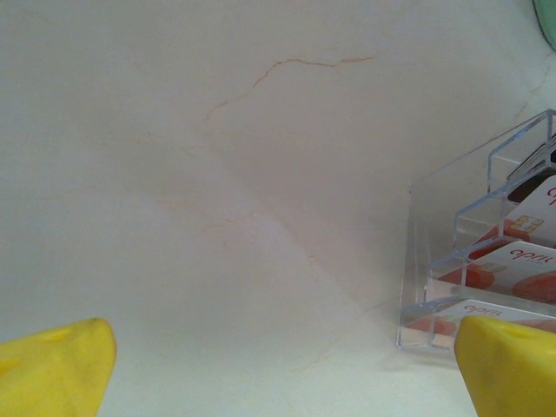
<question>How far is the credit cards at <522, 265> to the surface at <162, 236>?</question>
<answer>181 mm</answer>
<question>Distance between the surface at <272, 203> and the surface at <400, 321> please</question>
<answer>102 mm</answer>
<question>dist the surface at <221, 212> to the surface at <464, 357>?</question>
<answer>141 mm</answer>
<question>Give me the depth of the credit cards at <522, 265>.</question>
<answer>158 mm</answer>
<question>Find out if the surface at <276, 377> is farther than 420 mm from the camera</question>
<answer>no</answer>
